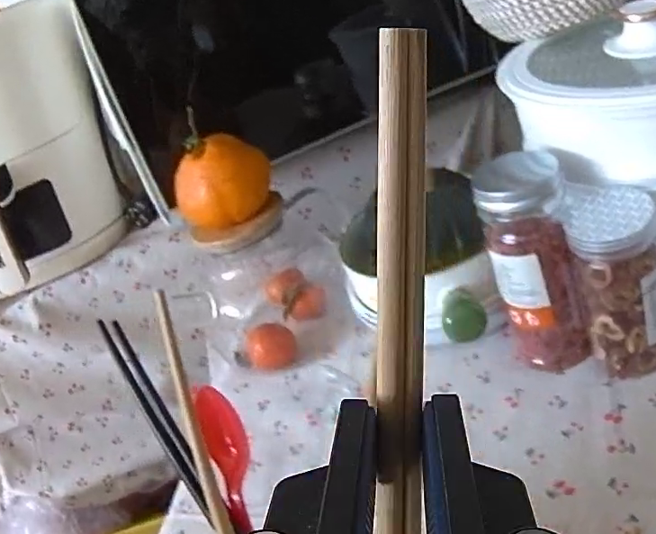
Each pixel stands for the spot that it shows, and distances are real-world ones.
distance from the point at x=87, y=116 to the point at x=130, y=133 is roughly 125 millimetres
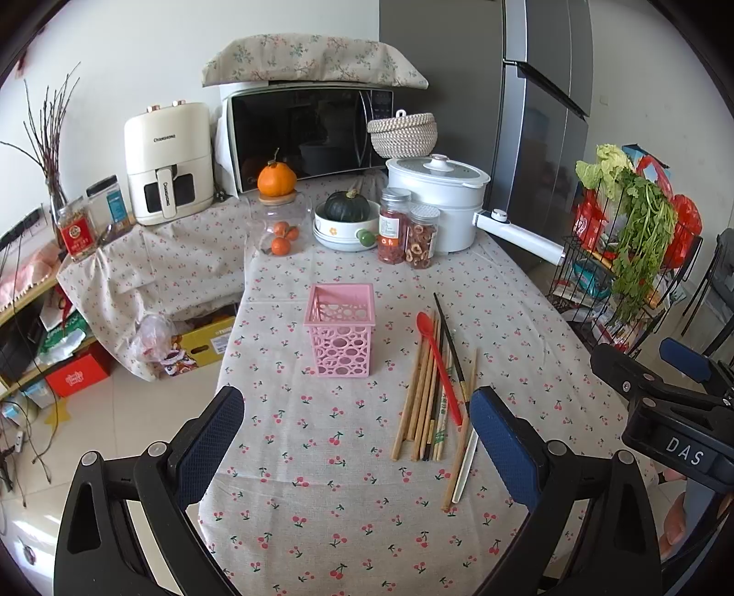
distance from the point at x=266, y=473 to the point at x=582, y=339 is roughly 709 millimetres
